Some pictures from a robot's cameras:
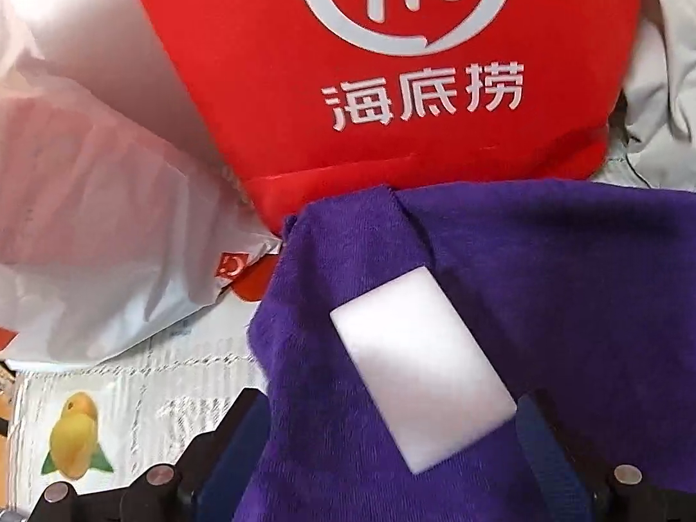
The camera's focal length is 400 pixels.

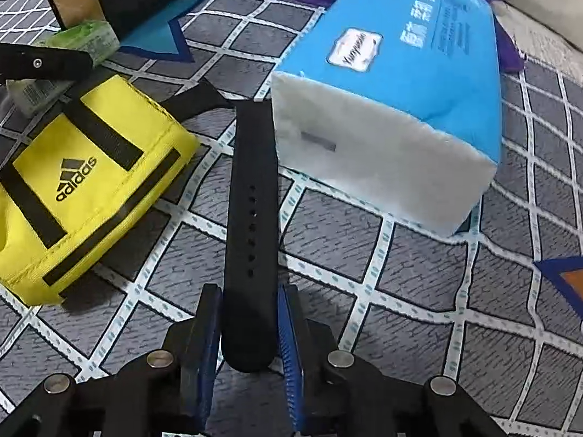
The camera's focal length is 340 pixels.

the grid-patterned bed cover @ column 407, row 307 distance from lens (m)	0.118
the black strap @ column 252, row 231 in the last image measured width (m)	0.021
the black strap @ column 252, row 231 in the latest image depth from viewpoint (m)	0.136
